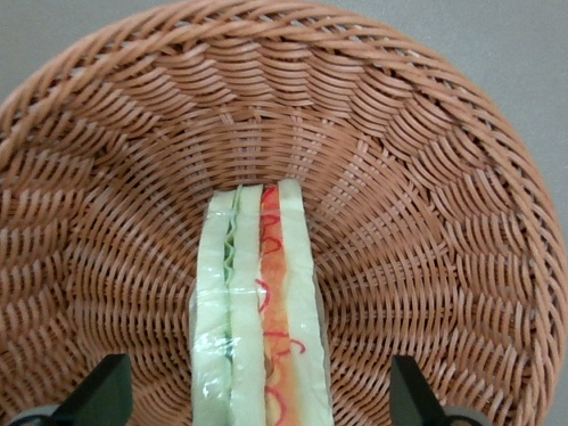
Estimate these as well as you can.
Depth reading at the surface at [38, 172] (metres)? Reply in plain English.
The distance between the lens and the surface at [38, 172] is 0.211m.
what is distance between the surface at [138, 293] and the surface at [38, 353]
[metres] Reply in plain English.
The distance of the surface at [138, 293] from the surface at [38, 353] is about 0.062m.
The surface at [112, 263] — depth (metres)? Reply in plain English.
From the lens, the surface at [112, 263] is about 0.245m away.
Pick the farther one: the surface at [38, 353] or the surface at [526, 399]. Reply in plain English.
Depth comparison of the surface at [38, 353] and the surface at [526, 399]: the farther is the surface at [38, 353].
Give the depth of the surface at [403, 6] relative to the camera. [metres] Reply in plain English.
The surface at [403, 6] has a depth from the camera of 0.225m.
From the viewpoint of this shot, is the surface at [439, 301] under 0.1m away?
no
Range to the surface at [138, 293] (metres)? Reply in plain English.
Measured from the camera, the surface at [138, 293] is 0.245m away.
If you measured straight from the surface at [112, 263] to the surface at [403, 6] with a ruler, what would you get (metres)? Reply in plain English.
The distance of the surface at [112, 263] from the surface at [403, 6] is about 0.207m.
